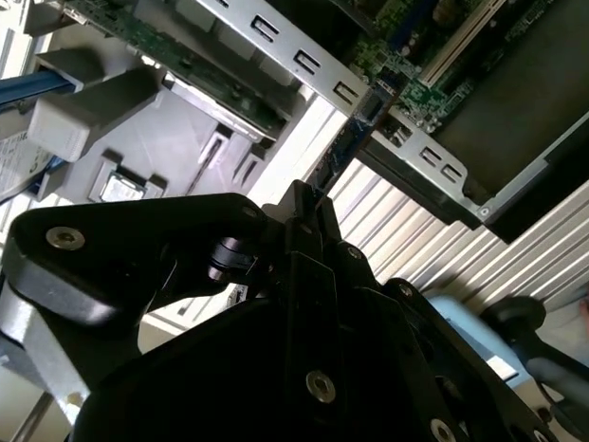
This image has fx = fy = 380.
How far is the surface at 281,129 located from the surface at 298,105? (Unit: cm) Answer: It comes to 5.4cm.
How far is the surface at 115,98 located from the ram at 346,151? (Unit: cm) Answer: It comes to 19.6cm.
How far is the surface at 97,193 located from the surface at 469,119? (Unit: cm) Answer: It comes to 34.6cm.
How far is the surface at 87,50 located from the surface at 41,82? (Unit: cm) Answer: It comes to 6.0cm.
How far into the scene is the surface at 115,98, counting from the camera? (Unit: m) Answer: Estimated at 0.264m.
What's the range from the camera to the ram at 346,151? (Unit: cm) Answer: Its depth is about 15.0cm.
